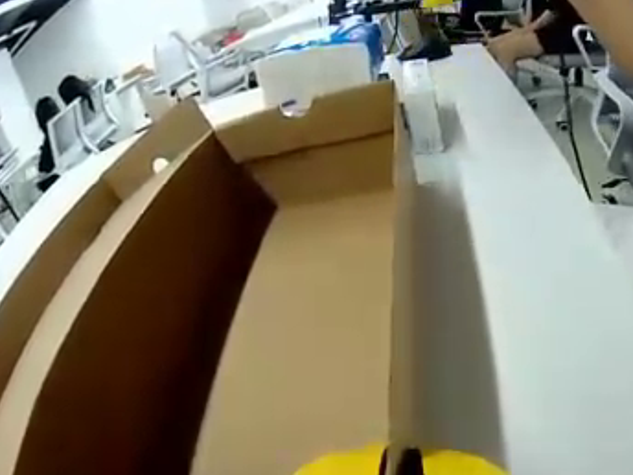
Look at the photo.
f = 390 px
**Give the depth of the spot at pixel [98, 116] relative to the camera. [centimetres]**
about 300.8 cm

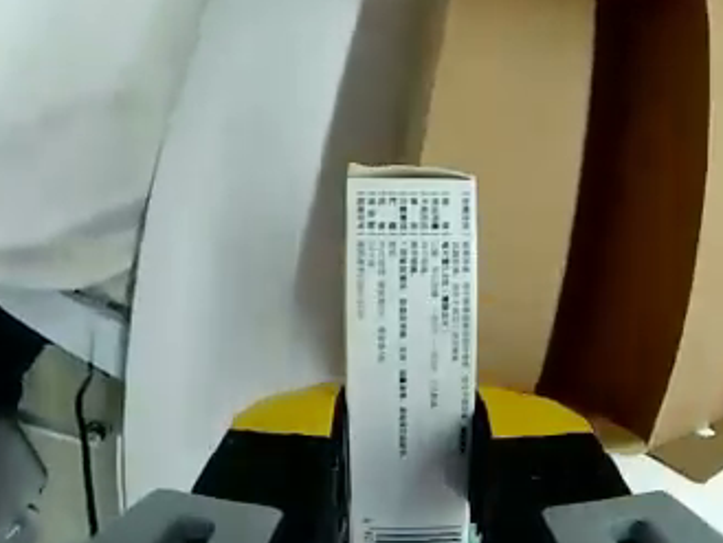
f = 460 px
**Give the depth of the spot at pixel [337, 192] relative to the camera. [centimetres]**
about 25.8 cm

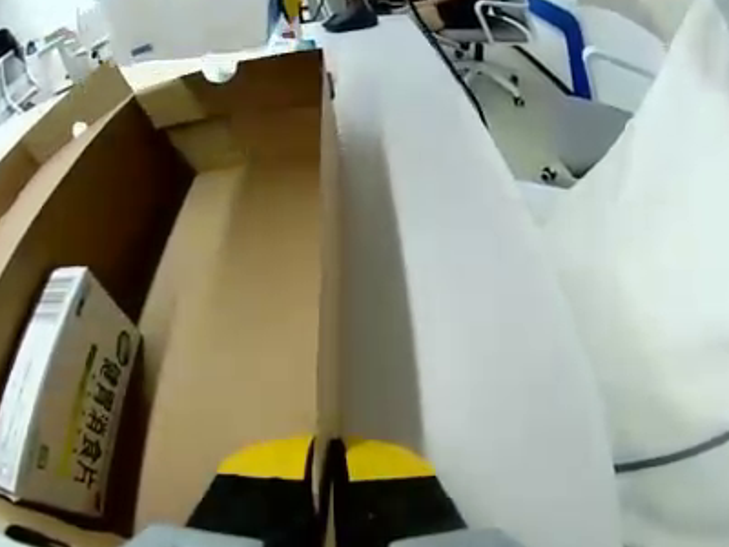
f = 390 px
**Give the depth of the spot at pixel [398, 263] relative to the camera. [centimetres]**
about 23.3 cm

